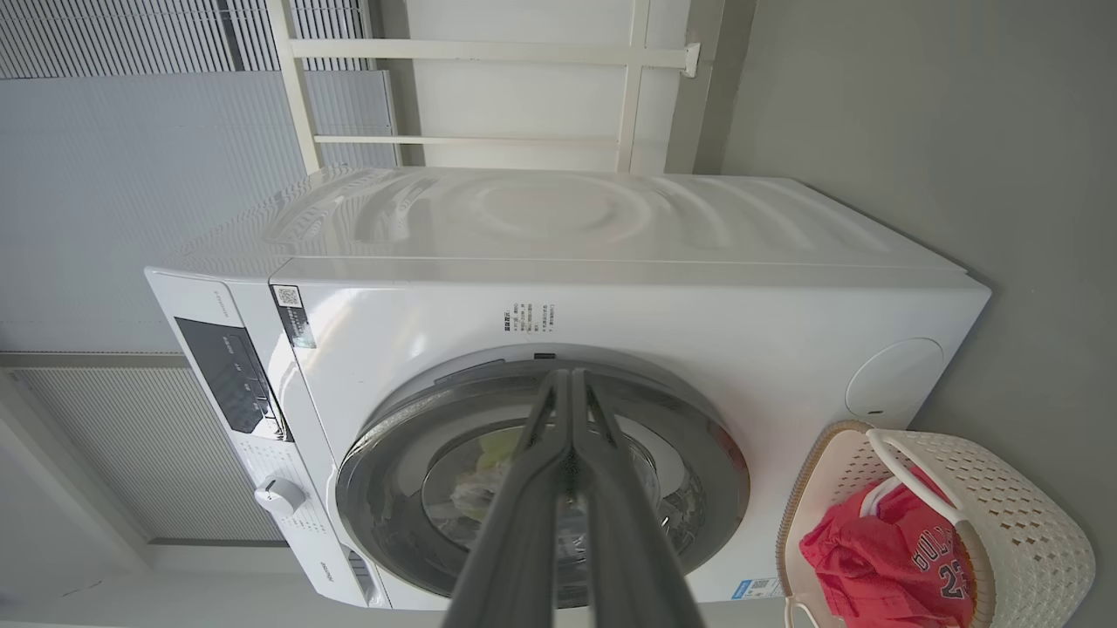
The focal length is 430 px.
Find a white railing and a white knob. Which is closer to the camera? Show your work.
White railing: pixel (638, 58), depth ~ 88.7 cm
White knob: pixel (281, 498), depth ~ 49.3 cm
Depths: 49.3 < 88.7
Closer: white knob
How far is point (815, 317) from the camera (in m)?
0.372
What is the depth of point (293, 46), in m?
0.807
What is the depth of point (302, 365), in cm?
39.6
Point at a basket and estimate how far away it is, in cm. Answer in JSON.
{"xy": [1025, 542], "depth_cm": 29.1}
